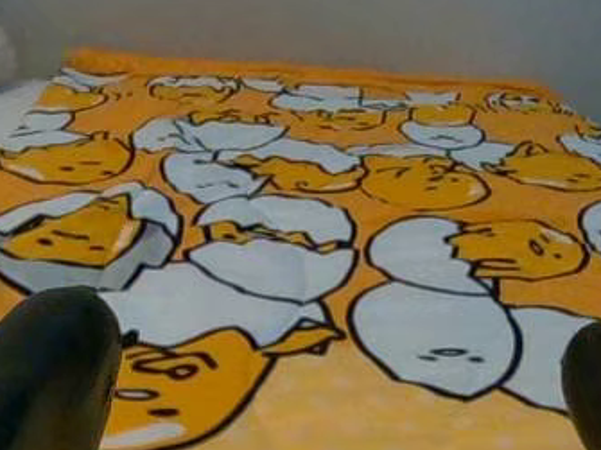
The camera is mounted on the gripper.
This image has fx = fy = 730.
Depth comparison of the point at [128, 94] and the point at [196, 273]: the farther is the point at [128, 94].
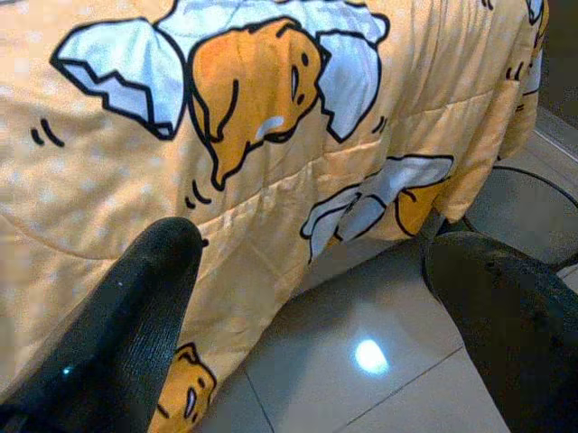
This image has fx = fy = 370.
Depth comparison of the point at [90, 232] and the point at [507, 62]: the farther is the point at [507, 62].
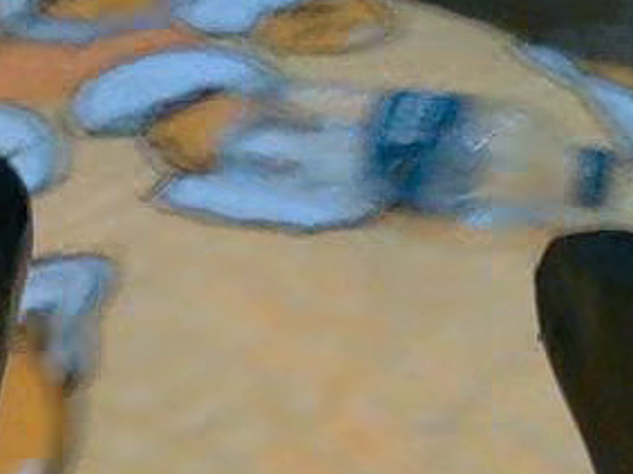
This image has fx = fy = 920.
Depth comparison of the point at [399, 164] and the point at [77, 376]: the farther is the point at [399, 164].
